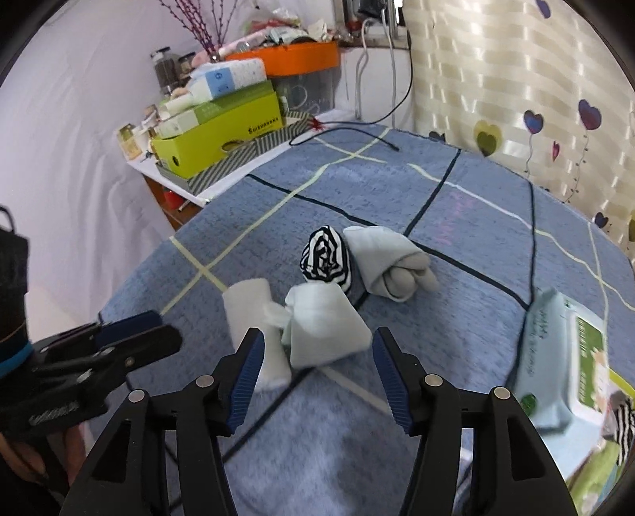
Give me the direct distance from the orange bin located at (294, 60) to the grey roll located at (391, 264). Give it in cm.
50.6 cm
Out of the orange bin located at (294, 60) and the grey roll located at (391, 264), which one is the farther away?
the orange bin
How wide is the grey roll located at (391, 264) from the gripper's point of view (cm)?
5.7 cm
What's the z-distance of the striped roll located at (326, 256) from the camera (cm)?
22.2 cm
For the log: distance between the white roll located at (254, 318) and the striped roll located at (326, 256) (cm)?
8.4 cm
